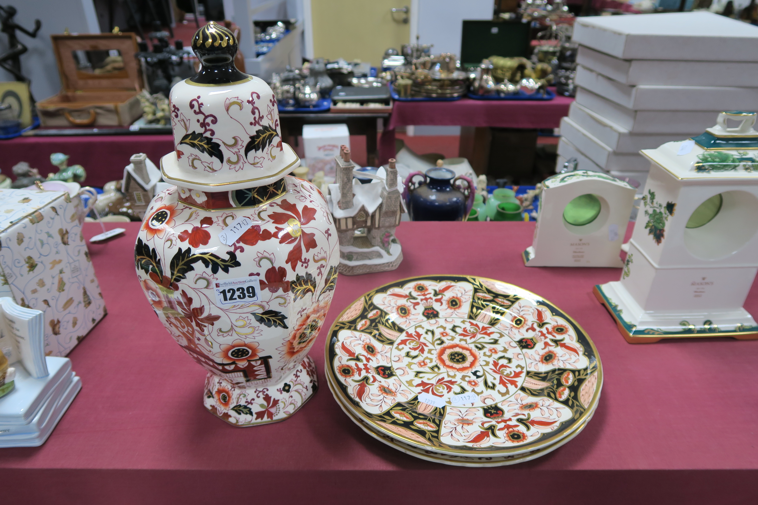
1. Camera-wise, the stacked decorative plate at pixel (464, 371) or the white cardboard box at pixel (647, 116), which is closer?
The stacked decorative plate
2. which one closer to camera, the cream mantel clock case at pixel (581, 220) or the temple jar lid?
The temple jar lid
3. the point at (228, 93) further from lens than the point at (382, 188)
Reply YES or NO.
NO
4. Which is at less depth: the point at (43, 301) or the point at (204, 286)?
The point at (204, 286)
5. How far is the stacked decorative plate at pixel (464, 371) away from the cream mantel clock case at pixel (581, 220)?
32.2 cm
